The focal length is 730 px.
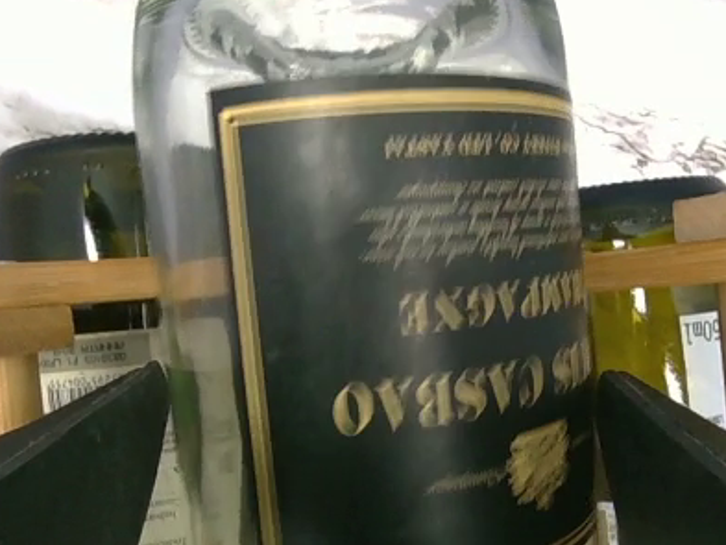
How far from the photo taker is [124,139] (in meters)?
0.20

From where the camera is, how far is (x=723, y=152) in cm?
37.1

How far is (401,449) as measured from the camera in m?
0.10

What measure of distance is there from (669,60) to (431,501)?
0.34 metres

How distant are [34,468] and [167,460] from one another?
93 millimetres

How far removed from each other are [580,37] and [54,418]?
0.34m

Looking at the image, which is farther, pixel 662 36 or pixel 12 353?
pixel 662 36

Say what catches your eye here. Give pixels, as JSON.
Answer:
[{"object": "clear wine bottle", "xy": [372, 305]}]

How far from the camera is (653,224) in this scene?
0.18 meters

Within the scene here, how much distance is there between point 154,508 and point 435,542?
0.358ft

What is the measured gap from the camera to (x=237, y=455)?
0.376 feet

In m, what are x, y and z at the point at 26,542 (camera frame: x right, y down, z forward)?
(-0.045, 0.036, 0.098)

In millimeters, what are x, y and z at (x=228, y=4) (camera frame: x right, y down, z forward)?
(-20, -41, 113)

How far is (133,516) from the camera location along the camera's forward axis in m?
0.13

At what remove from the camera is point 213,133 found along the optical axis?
112mm

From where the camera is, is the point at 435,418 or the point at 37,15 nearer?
the point at 435,418

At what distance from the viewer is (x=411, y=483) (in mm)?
104

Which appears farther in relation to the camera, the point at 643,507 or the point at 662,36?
the point at 662,36
